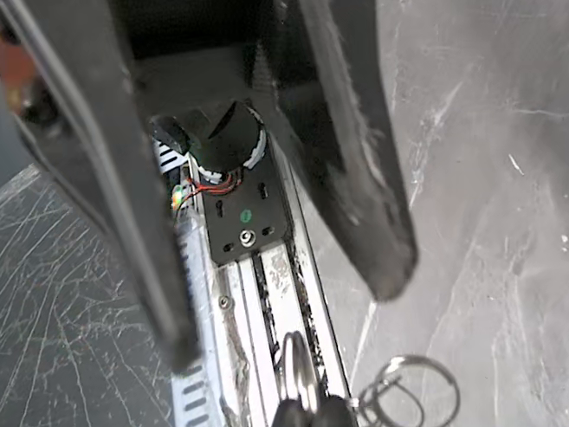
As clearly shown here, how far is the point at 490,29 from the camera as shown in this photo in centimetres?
49.1

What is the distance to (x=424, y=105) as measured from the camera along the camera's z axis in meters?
0.488

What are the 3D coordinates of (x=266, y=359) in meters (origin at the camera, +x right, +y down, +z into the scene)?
(-0.011, 0.095, 0.457)

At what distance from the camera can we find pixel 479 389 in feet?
1.318

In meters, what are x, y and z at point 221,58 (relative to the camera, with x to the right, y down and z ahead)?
(-0.016, -0.038, 0.147)

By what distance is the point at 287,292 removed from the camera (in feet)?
1.542

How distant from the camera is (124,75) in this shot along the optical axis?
9.1 centimetres

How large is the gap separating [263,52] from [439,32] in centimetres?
41.4

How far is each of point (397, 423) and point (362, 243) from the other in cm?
33.4

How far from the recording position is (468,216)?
44.2cm

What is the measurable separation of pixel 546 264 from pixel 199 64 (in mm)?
342

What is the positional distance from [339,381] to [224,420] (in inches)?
3.34

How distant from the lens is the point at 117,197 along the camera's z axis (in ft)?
0.288

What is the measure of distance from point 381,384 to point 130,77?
36.7 centimetres

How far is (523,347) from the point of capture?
0.400m

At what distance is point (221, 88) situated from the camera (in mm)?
153

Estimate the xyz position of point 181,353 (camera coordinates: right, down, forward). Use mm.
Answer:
(-14, 17, 87)
